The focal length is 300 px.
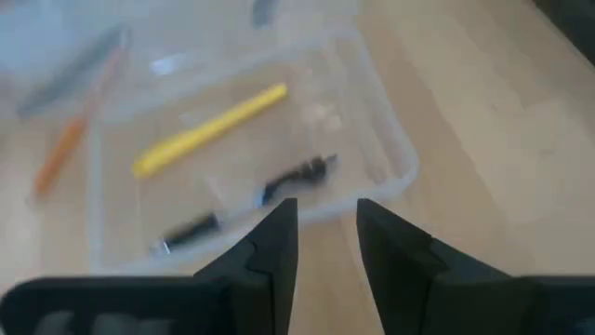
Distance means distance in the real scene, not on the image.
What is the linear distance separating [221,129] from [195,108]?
1.53 inches

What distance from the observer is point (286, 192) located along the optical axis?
21.7 centimetres

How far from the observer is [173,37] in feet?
0.995

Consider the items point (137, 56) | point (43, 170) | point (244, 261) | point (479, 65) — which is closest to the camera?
point (244, 261)

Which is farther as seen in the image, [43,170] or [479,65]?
[43,170]

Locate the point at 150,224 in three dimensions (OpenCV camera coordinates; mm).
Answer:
(-113, 43, 230)

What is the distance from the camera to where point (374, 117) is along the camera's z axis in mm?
224

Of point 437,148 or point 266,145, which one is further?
point 266,145

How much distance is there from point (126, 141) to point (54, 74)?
0.479 feet

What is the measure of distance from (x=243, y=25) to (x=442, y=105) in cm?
19.6

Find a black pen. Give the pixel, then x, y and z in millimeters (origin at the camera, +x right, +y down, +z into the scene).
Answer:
(296, 178), at (-1, 7, 218)

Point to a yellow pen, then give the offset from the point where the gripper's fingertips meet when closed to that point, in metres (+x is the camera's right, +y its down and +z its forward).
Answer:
(209, 132), offset (-0.082, -0.048, 0.135)

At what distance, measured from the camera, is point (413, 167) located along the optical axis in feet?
0.672

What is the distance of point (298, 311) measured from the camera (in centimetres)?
18.6

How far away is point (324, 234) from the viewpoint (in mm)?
200

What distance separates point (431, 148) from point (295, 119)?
0.102 m

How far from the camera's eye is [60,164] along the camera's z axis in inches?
10.72

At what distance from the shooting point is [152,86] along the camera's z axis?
284mm

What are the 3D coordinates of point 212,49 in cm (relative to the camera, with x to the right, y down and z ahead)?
(-8.1, -11.3, 28.6)
